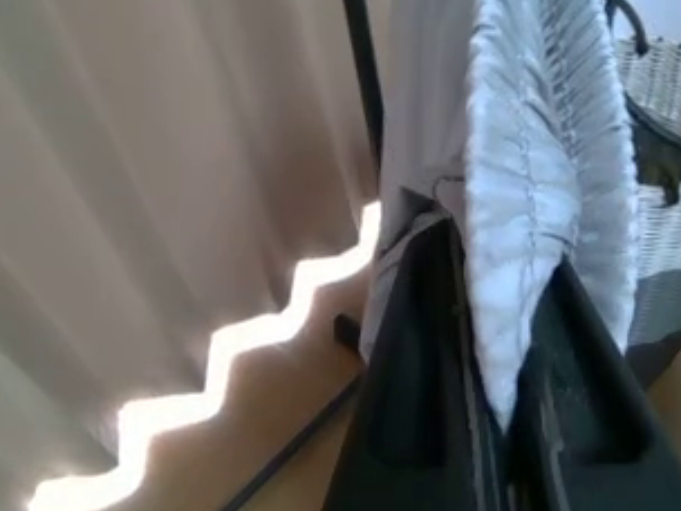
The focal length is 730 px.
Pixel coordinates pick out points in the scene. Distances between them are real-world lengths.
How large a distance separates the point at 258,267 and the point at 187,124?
0.287 meters

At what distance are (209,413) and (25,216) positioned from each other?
452mm

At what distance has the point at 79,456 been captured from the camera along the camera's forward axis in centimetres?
107.5

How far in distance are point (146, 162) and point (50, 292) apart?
0.203 meters

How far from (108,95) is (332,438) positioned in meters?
0.591

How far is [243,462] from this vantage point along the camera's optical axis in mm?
1135

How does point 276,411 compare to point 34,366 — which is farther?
point 276,411

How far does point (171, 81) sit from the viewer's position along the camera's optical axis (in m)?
0.957

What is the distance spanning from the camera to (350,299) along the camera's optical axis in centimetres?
130.2

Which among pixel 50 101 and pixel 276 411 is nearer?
pixel 50 101

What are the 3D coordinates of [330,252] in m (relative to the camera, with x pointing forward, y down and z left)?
(1.303, -0.007, 0.015)

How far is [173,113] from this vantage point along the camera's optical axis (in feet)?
3.211

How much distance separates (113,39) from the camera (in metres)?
0.884

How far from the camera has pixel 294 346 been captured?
4.140ft

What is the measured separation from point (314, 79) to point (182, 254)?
1.070ft

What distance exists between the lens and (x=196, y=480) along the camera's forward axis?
1.128 m

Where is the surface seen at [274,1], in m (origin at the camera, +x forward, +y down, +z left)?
(1.016, -0.346, 0.087)

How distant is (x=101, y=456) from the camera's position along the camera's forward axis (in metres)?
1.113

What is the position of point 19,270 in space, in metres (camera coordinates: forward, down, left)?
(0.919, 0.018, 0.381)

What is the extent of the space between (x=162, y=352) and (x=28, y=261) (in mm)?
268
